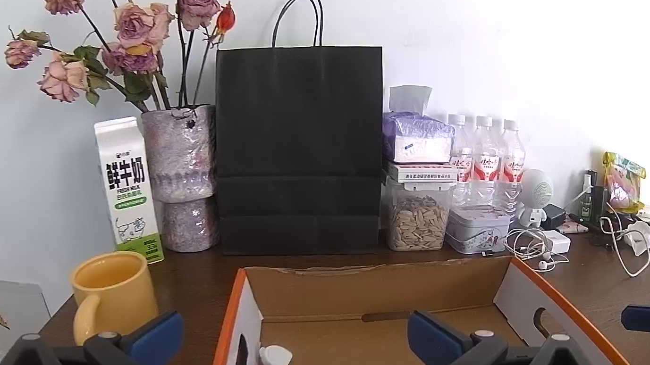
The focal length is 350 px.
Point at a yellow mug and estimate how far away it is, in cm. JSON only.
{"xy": [114, 294], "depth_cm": 32.3}
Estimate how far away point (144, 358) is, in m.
0.103
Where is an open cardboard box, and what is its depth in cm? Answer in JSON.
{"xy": [393, 289], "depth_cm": 38.2}
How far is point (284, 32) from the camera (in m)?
0.542
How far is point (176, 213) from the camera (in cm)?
55.6
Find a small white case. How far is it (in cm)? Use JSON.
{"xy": [276, 356], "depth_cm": 32.0}
